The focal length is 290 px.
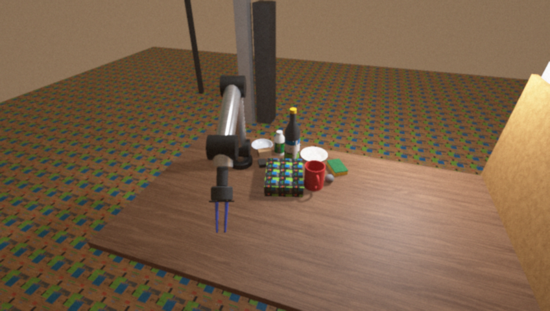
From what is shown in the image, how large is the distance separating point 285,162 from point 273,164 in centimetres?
6.3

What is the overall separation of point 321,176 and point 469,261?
0.605 metres

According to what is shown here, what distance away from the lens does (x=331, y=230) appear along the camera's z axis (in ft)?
3.628

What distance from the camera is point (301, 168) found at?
4.409 ft

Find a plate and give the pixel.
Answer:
(314,153)

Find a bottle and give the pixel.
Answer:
(279, 144)

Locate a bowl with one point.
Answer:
(261, 144)

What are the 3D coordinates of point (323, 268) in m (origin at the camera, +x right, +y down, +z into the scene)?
(0.166, 0.384, 0.968)

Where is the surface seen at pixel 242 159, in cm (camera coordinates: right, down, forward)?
(-15.9, 1.8, 141.8)

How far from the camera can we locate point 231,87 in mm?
1160

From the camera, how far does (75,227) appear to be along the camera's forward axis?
2.096m

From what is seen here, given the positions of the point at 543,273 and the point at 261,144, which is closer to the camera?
the point at 543,273

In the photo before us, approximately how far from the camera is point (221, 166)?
3.248ft

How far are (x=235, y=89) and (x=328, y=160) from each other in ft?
1.959

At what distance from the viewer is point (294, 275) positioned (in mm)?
948

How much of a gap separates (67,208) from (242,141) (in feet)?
5.917

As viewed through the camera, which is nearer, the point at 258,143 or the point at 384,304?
the point at 384,304

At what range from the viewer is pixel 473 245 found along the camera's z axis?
104.6 centimetres

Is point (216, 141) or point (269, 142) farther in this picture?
point (269, 142)

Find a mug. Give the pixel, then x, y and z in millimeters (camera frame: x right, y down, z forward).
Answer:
(314,177), at (172, 98, 1249)

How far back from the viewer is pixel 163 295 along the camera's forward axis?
65.80 inches
